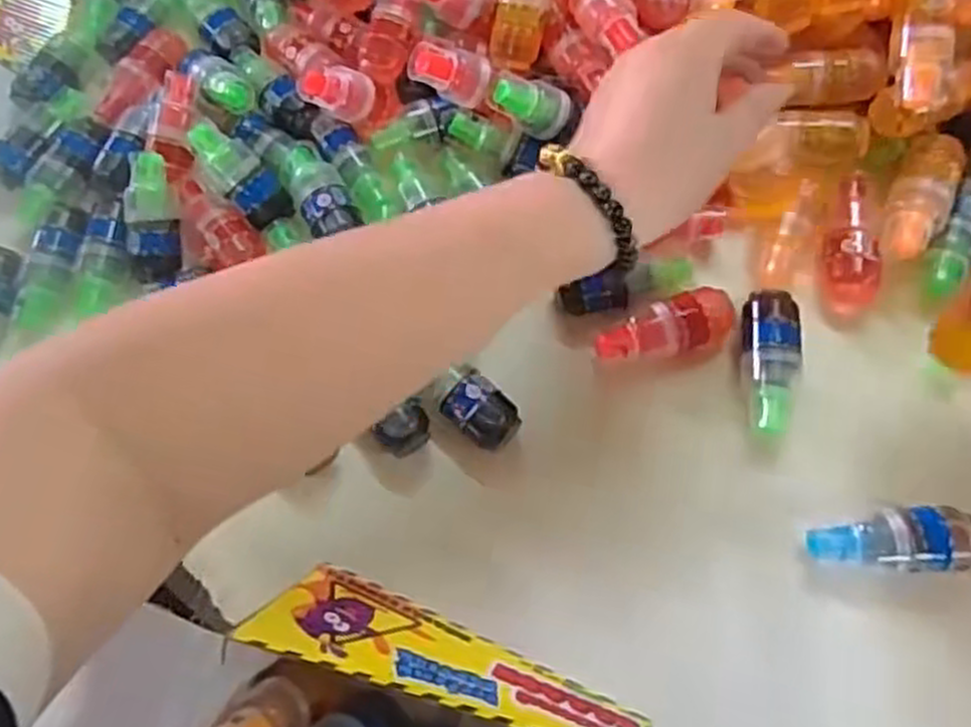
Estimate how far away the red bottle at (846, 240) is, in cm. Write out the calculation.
Opposite edges: (852, 177), (852, 323)
Real span ≈ 8.4 cm
Span in the image = 323 - 177 = 146 px
Focal length ≈ 810 px
Distance = focal length * real span / span in the image = 810 * 8.4 / 146 = 46.6 cm
